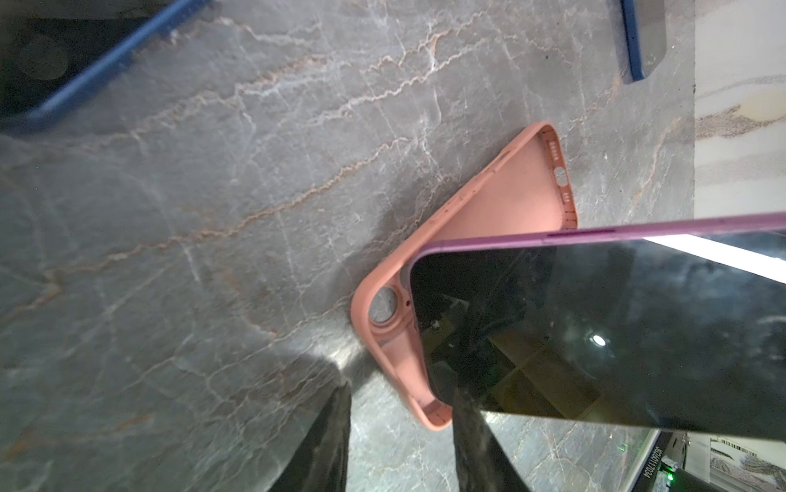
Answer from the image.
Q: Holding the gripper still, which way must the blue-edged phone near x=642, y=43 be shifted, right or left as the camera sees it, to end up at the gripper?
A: left
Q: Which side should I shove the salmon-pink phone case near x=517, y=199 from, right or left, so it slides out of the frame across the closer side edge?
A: left
